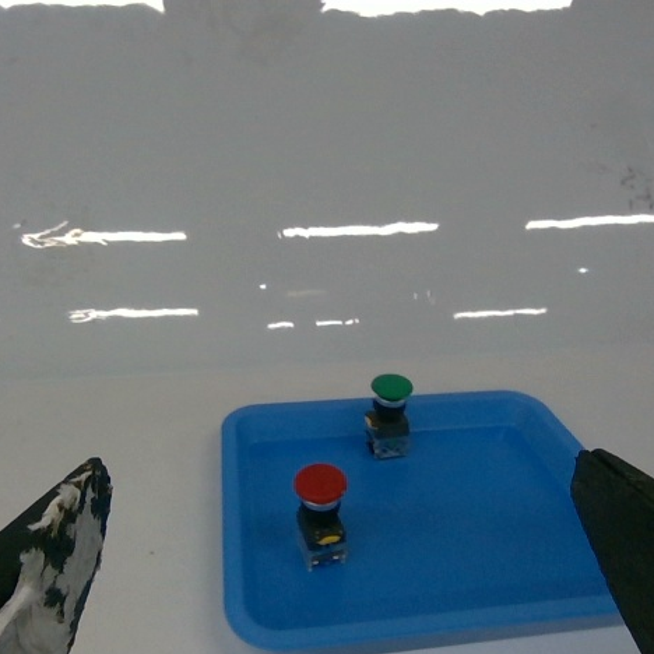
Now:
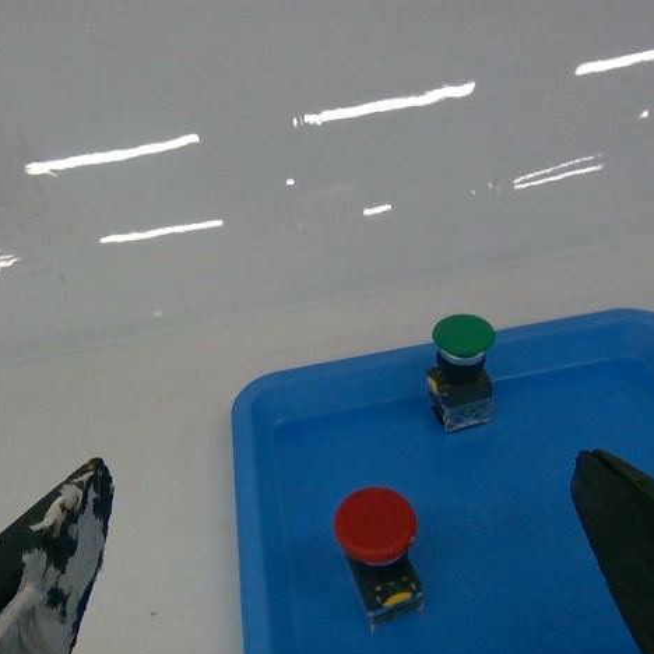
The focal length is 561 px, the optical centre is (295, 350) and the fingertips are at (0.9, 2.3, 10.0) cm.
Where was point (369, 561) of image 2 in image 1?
[314, 505]
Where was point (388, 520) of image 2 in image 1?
[329, 482]
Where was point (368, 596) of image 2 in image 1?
[310, 536]
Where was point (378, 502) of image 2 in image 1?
[323, 471]
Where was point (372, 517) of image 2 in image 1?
[318, 479]
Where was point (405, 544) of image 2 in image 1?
[339, 496]
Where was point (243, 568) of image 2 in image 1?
[226, 519]
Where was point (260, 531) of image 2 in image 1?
[239, 498]
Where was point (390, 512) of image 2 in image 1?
[330, 477]
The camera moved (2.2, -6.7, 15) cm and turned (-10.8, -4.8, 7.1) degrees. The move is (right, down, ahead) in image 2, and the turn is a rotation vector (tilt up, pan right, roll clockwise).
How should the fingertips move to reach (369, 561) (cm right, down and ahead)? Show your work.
Match in image 1: (314, 505)
Lens distortion: small
Without the rotation = (314, 505) rotated by (10.8, 4.8, -7.1) degrees = (372, 390)
Shift in y = 390 − 561 = -171 px
Pixels from centre = 390 − 350 = 40 px
Depth = (focal length × move down − pixels from centre × move ahead) / shift = (561 × (-6.7) − 40 × 15) / (-171) = (-3758.7 − 600) / (-171) = -4358.7 / (-171) = 25.5 cm
Right of the camera = (x − centre x) × depth / focal length = (369 − 295) × 25.5 / 561 = 3.4 cm
Down from the camera = (y − centre y) × depth / focal length = (561 − 350) × 25.5 / 561 = 9.6 cm
From the fingertips = (right, down, depth) − fingertips = (3.4, 9.6, 25.5) − (0.9, 2.3, 10.0) = (2.5, 7.3, 15.5) cm
Would closing now pinch that exact spot? no
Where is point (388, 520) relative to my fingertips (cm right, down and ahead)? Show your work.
Match in image 1: (329, 482)
Lens distortion: small
Without the rotation = (329, 482) rotated by (10.8, 4.8, -7.1) degrees = (384, 367)
Shift in y = 367 − 520 = -153 px
Pixels from centre = 367 − 350 = 17 px
Depth = (focal length × move down − pixels from centre × move ahead) / shift = (561 × (-6.7) − 17 × 15) / (-153) = (-3758.7 − 255) / (-153) = -4013.7 / (-153) = 26.2 cm
Right of the camera = (x − centre x) × depth / focal length = (388 − 295) × 26.2 / 561 = 4.3 cm
Down from the camera = (y − centre y) × depth / focal length = (520 − 350) × 26.2 / 561 = 7.9 cm
From the fingertips = (right, down, depth) − fingertips = (4.3, 7.9, 26.2) − (0.9, 2.3, 10.0) = (3.4, 5.6, 16.2) cm
Would closing now pinch that exact spot? no
